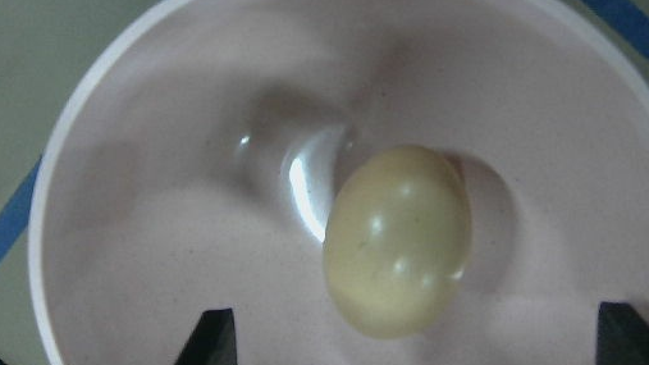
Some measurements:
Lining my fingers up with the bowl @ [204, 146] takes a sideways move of 2.4 in to the left.
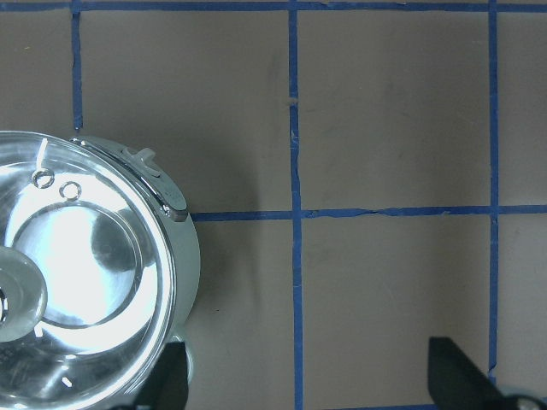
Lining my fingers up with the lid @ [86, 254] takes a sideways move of 8.2 in to the left.
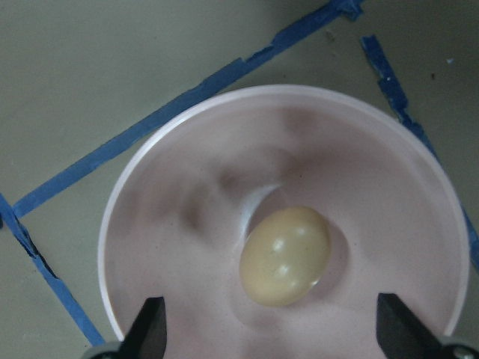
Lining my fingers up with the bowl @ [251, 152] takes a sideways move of 0.3 in to the left.
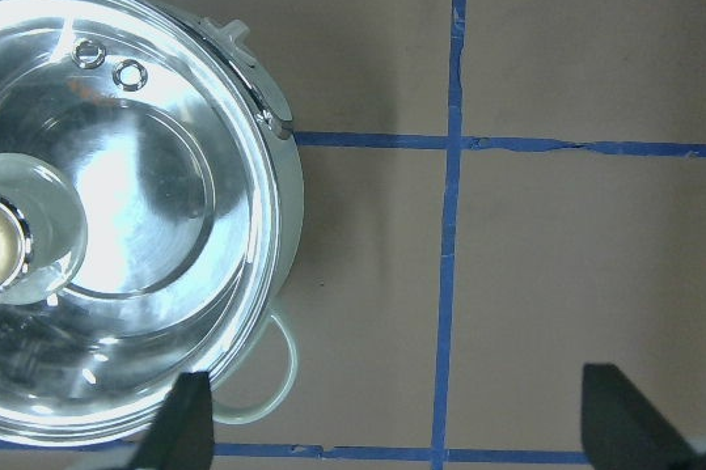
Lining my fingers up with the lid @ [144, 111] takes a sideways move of 5.7 in to the left.
